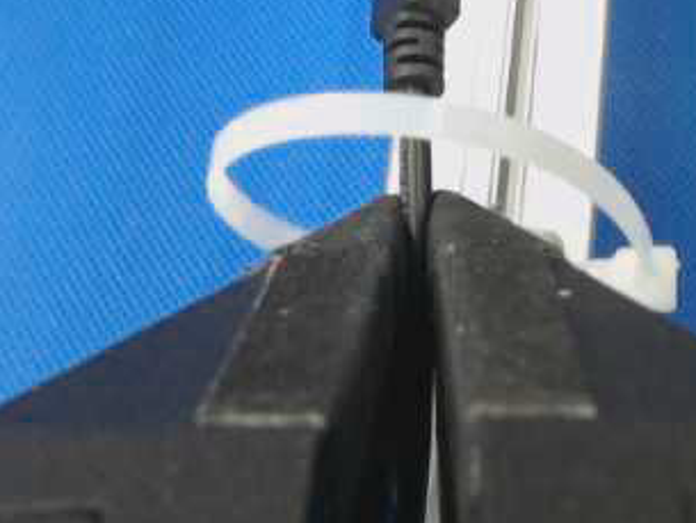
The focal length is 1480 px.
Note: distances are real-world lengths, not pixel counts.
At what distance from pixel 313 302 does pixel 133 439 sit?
0.027 metres

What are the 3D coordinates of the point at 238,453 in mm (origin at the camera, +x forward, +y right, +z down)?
(88, -6, 11)

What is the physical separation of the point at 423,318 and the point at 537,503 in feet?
0.165

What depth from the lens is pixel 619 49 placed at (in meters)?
0.239

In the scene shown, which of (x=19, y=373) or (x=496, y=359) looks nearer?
(x=496, y=359)

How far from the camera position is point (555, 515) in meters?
0.081

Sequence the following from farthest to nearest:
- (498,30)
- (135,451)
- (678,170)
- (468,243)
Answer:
(678,170) → (498,30) → (468,243) → (135,451)

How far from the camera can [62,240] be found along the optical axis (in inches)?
8.84

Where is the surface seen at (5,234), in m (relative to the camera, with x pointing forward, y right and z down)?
(0.225, -0.051, -0.004)

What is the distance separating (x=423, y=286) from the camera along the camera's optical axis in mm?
136

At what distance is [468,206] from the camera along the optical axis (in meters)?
0.136

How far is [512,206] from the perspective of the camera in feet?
0.641

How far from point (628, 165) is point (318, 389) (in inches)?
5.66

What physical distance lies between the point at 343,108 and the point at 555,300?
0.039 meters

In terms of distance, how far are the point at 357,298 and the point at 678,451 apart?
0.111ft

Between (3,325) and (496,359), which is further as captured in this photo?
(3,325)

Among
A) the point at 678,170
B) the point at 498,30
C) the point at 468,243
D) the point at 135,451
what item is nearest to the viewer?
the point at 135,451

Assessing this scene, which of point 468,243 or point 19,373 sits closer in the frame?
point 468,243

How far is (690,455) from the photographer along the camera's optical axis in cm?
8.7

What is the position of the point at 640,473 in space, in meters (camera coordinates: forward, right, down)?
(0.086, 0.017, 0.012)

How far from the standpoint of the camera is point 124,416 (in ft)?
0.314

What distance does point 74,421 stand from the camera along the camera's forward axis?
0.302 ft
